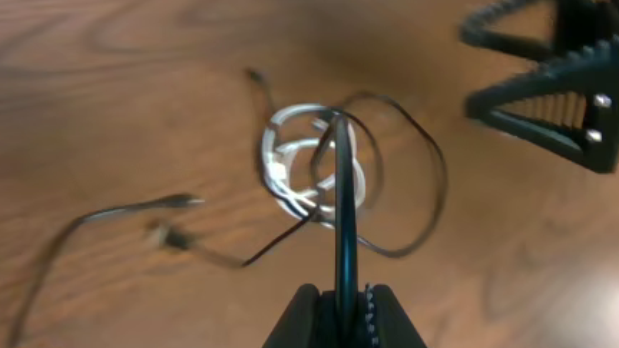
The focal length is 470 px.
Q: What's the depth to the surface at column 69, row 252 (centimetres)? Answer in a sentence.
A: The surface at column 69, row 252 has a depth from the camera of 39.6 cm.
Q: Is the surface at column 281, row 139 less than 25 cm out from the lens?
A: no
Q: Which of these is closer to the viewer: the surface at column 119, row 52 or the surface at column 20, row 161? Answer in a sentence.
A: Of the surface at column 119, row 52 and the surface at column 20, row 161, the lower depth value goes to the surface at column 20, row 161.
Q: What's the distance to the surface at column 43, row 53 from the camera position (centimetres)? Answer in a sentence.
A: In camera coordinates, the surface at column 43, row 53 has a depth of 45.5 cm.
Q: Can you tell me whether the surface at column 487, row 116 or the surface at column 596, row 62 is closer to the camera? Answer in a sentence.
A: Of the surface at column 487, row 116 and the surface at column 596, row 62, nearest the camera position is the surface at column 596, row 62.
